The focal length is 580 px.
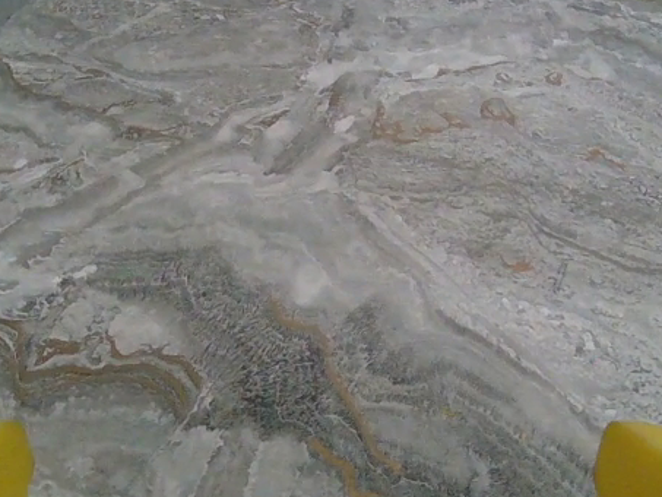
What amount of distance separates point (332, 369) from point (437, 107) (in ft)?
0.397

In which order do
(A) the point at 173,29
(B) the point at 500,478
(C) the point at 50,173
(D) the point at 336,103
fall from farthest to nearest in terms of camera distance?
(A) the point at 173,29
(D) the point at 336,103
(C) the point at 50,173
(B) the point at 500,478

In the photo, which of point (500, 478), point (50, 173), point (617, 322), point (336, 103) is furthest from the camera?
point (336, 103)

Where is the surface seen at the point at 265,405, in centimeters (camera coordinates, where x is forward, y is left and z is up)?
(15.7, 1.8, -4.3)

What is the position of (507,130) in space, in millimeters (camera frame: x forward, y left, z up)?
(223, -68, 45)

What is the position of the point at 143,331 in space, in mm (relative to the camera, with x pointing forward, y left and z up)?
(171, 56, -25)

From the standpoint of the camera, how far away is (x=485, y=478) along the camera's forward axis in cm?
14.6

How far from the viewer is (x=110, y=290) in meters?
0.180

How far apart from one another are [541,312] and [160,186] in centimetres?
13.6

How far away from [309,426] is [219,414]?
0.080 feet

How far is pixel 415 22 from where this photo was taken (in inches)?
10.57

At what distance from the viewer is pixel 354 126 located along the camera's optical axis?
22.5 cm

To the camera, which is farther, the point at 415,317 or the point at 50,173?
the point at 50,173

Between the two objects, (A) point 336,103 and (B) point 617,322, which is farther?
(A) point 336,103

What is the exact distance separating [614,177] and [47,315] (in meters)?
0.198

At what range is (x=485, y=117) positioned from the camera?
0.228 metres

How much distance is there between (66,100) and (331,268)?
0.142m

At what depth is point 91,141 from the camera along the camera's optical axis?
221 millimetres

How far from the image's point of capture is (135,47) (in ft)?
0.852

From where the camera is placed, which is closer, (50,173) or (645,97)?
(50,173)

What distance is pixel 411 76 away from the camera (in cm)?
24.4

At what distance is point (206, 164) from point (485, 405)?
0.420 ft

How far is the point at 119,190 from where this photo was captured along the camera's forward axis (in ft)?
0.674
